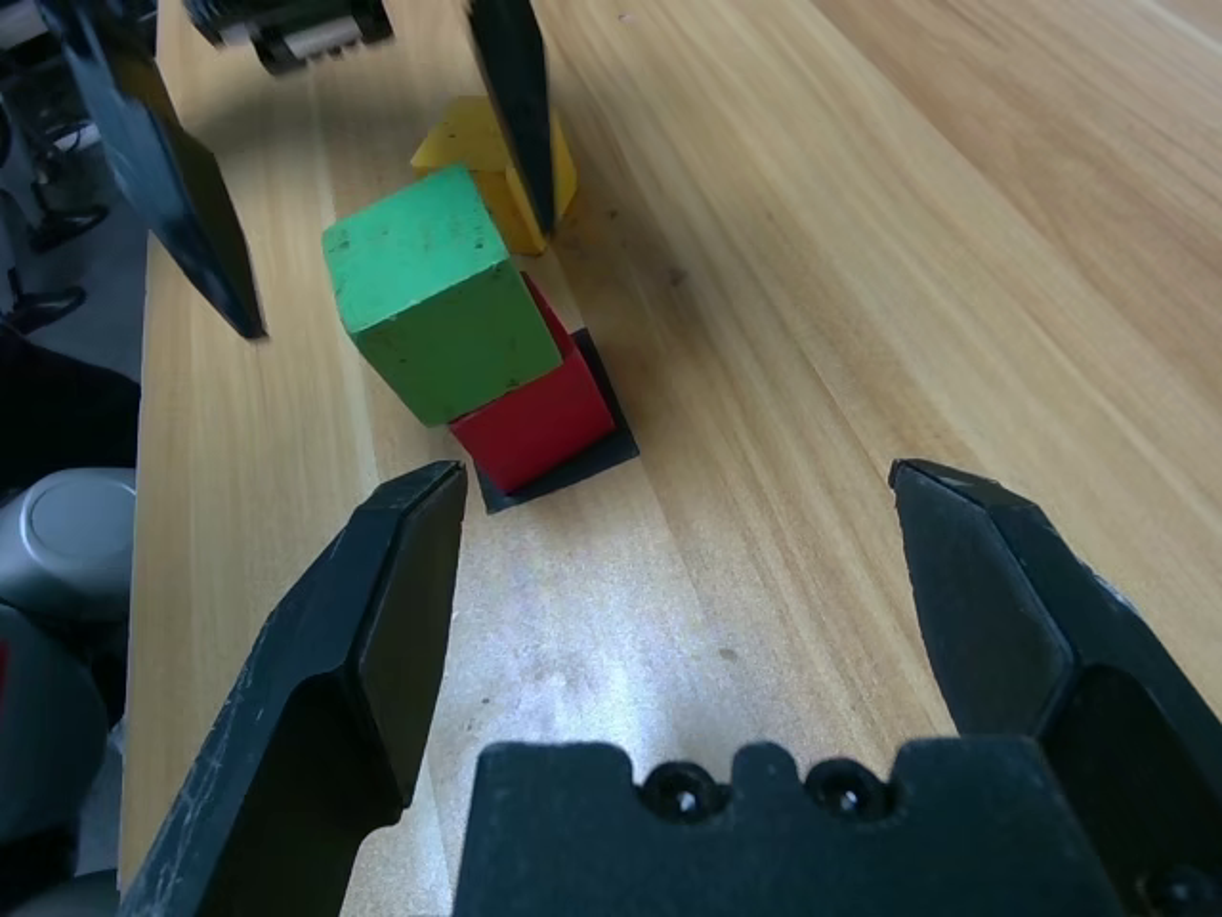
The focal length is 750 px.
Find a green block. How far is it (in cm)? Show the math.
Pixel: (440, 314)
Endpoints: (382, 201), (483, 403)
Size in pixels = √((483 - 382)² + (403 - 201)²) = 226 px
Physical size ≈ 5.7 cm
Distance from the camera = focal length × physical size / size in pixels = 750 × 5.7 / 226 = 18.9 cm
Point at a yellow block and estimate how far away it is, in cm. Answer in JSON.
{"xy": [468, 138], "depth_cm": 26.4}
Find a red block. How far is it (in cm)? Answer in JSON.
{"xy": [548, 419], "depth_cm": 21.6}
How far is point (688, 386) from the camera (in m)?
0.235
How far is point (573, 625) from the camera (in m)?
0.205
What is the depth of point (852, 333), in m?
0.229
